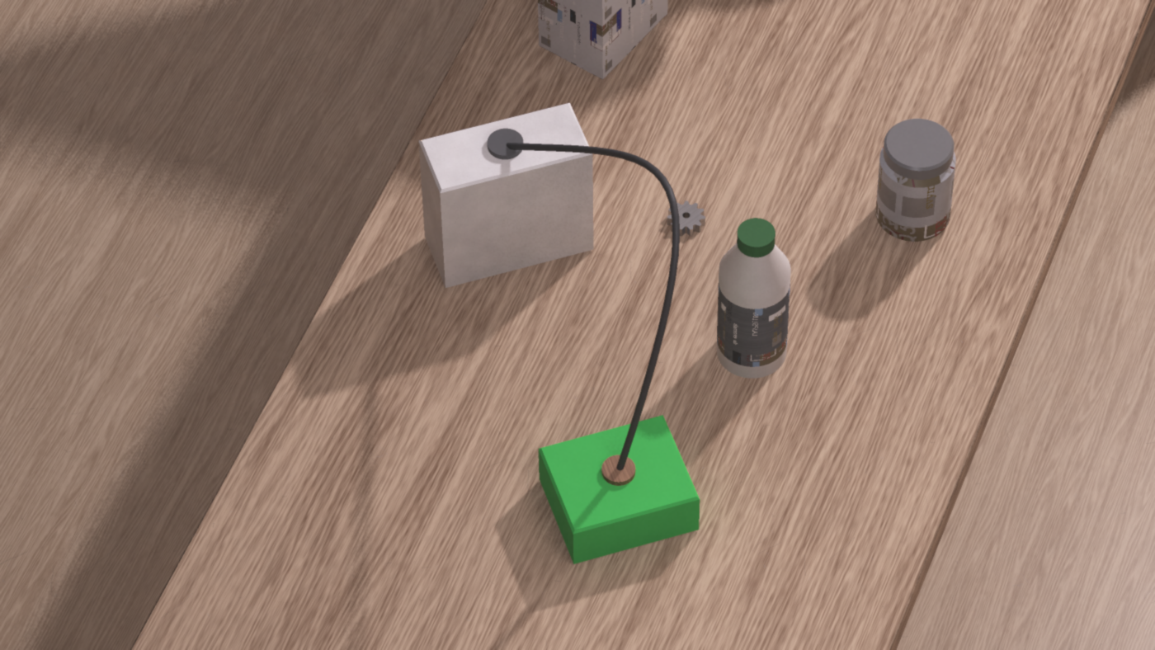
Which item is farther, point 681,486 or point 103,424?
point 103,424

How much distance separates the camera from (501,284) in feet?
10.584

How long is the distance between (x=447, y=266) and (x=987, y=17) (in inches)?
21.86

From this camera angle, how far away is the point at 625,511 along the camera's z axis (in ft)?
9.923

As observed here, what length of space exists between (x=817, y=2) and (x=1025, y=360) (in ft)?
2.193

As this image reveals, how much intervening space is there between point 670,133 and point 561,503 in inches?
17.07

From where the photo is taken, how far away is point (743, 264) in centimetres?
307.2

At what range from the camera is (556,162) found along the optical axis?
314.7cm

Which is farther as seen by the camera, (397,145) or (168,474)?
(397,145)

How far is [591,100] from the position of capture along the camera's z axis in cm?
335.3

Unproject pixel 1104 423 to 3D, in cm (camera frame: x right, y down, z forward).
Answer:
(52.7, 9.9, 390.7)

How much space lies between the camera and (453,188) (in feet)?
10.270

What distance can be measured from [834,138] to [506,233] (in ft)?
1.042

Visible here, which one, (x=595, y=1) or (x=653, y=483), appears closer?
(x=653, y=483)

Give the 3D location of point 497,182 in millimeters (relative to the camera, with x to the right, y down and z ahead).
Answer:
(-64, -114, 3141)

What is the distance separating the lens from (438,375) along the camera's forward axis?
3.166 m

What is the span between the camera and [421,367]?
3172 millimetres
